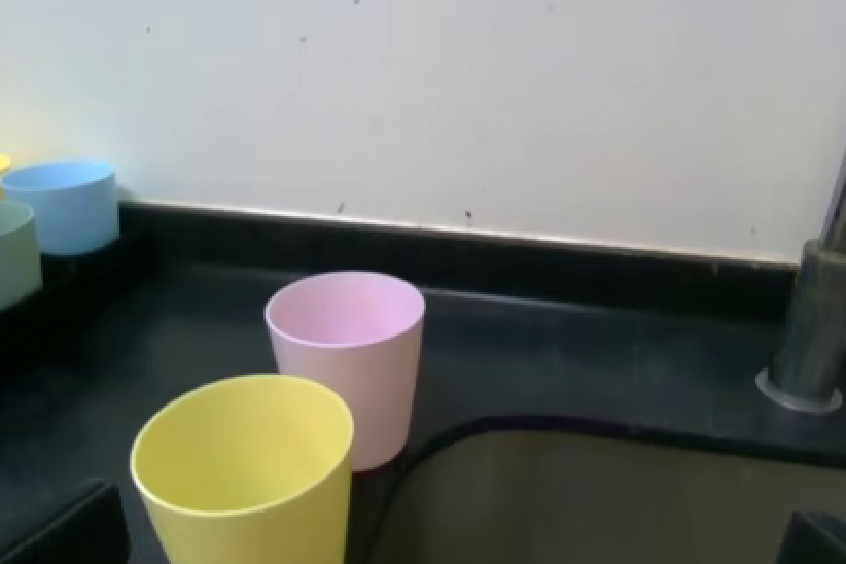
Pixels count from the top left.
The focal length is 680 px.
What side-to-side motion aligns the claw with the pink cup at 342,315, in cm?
6.3 centimetres left.

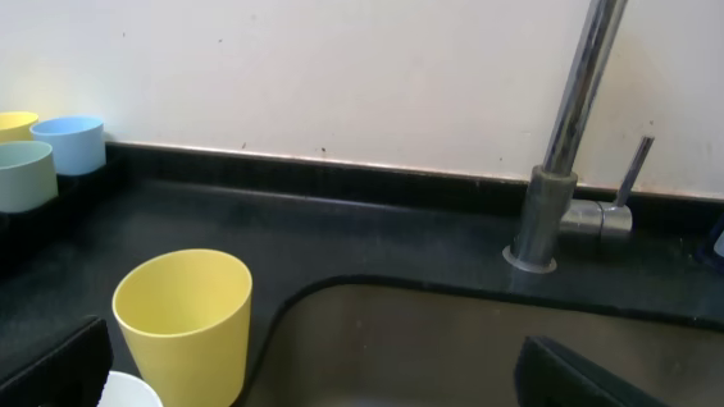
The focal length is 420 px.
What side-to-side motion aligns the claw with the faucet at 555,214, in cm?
21.3 centimetres right.

